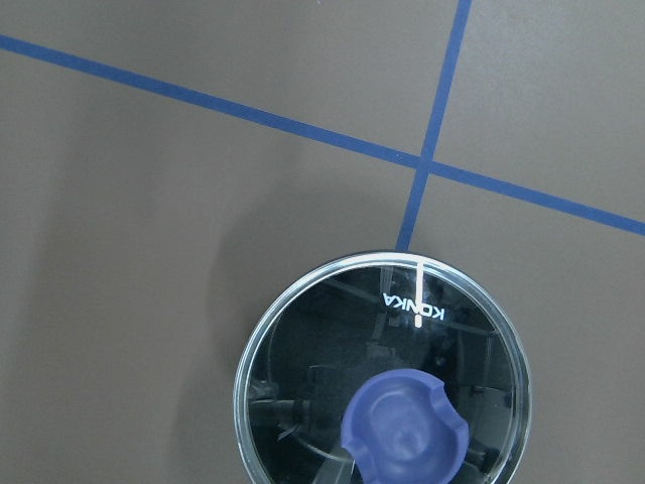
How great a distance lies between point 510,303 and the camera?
0.366 m

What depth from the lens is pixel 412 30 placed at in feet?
1.185

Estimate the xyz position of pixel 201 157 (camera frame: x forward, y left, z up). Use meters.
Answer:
(0.352, 0.091, 0.065)

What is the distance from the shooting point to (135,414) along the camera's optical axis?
13.74 inches

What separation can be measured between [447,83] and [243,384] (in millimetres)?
267

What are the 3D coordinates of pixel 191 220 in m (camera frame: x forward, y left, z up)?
(0.352, 0.098, 0.018)

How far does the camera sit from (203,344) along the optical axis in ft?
1.155

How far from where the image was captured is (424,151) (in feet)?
1.188

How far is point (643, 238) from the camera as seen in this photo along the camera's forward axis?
37.3 centimetres

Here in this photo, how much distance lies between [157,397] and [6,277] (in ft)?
0.466

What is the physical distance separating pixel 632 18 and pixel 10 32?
48.0cm

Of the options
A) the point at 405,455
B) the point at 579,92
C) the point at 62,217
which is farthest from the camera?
the point at 579,92

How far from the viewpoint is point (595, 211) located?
370mm

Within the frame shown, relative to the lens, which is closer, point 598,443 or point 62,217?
point 62,217

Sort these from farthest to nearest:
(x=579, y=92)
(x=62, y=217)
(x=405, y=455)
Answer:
1. (x=579, y=92)
2. (x=62, y=217)
3. (x=405, y=455)

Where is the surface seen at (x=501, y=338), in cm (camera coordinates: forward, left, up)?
(28.1, -10.7, -5.7)

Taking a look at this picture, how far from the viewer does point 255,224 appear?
0.354 m

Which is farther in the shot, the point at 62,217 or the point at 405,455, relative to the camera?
the point at 62,217

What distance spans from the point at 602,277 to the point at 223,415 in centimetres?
31.5

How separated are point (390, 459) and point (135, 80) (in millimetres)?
310

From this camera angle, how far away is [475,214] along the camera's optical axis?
365 millimetres

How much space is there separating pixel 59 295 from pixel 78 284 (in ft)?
0.051
